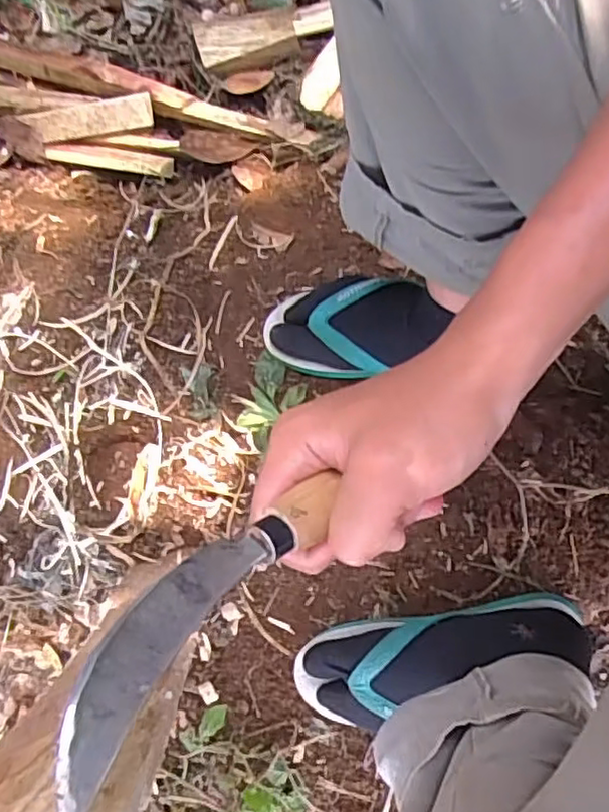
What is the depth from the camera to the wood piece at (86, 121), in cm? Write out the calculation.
Edges: (18, 119), (150, 97)
Real span across the view ≈ 18.2 cm
Span in pixels = √((150 − 18)² + (119 − 97)²) = 134 px
Focal length ≈ 660 px
Distance = focal length × real span ÷ span in pixels = 660 × 18.2 ÷ 134 = 89.6 cm
